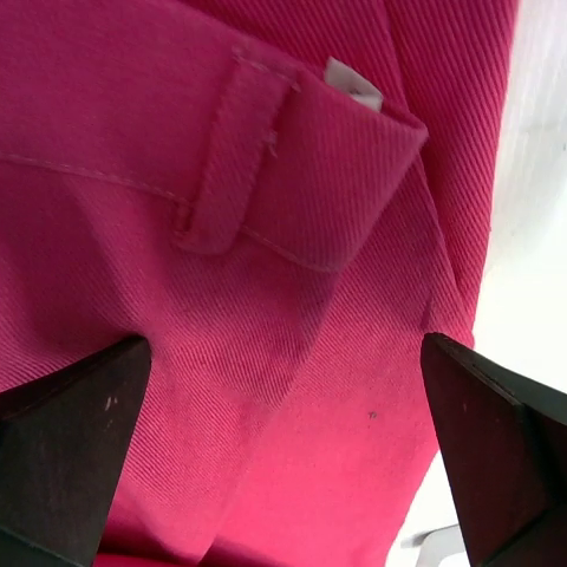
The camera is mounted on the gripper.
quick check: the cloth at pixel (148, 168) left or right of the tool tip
left
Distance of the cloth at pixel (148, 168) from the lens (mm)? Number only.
109
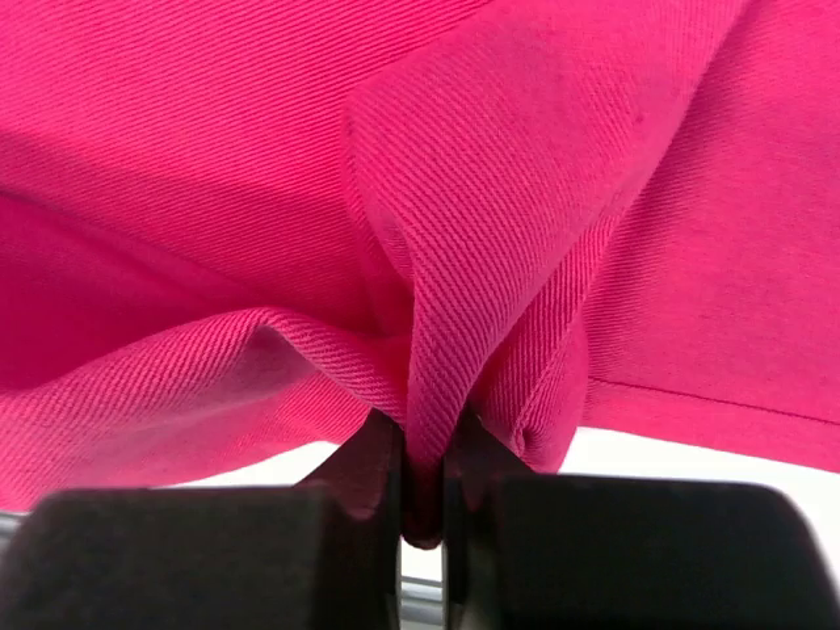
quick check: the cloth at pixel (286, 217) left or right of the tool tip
left
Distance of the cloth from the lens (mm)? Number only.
154
